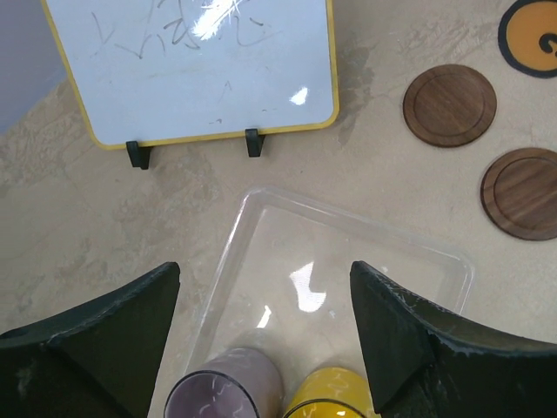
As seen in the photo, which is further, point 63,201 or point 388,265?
point 63,201

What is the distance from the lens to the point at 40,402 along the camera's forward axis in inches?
2.43

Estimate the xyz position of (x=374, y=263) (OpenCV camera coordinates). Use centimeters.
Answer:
(9.5, 5.3, 35.0)

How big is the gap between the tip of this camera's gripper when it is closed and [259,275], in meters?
0.233

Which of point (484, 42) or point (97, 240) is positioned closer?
point (484, 42)

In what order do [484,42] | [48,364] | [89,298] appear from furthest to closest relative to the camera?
[89,298], [484,42], [48,364]

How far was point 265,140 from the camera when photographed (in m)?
0.396

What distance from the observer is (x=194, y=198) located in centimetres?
40.8

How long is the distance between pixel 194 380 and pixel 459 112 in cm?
36.5

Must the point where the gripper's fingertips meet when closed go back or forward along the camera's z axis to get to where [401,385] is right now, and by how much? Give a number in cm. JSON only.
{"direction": "back", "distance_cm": 6.1}

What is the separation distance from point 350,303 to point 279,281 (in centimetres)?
7.8

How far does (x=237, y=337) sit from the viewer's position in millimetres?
373

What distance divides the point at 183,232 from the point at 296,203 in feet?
0.465

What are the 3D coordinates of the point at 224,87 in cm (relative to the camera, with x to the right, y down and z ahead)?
(-6.2, -13.2, 35.8)

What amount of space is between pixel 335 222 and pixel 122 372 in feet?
0.953

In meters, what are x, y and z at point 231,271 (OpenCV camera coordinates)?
(-0.059, 0.067, 0.384)

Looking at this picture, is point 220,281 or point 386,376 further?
point 220,281

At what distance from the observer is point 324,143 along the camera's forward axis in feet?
1.246

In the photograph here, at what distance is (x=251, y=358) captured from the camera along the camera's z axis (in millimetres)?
332

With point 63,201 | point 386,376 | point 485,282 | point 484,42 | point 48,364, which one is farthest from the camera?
point 63,201

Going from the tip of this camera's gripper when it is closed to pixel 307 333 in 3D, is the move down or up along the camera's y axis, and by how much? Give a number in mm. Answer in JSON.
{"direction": "down", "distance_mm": 103}

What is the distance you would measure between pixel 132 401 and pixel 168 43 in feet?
1.139

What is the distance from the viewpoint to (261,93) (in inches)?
13.94

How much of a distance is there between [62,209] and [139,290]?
16.89 inches

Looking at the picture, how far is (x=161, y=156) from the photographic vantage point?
16.78 inches

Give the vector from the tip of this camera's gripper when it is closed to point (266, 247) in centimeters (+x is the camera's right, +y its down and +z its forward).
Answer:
(-1.0, 1.5, 23.0)

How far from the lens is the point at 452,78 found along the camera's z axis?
13.86 inches
